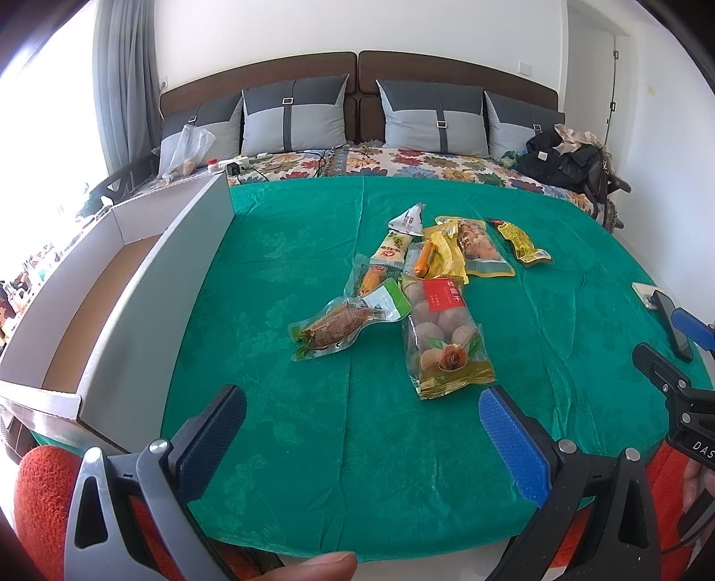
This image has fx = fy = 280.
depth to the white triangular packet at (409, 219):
0.395 m
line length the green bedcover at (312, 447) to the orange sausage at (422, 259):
0.243 m
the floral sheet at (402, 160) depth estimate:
1.013 m
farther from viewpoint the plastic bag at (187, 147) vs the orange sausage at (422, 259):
the plastic bag
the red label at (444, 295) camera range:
0.241 m
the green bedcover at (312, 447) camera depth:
0.195 m
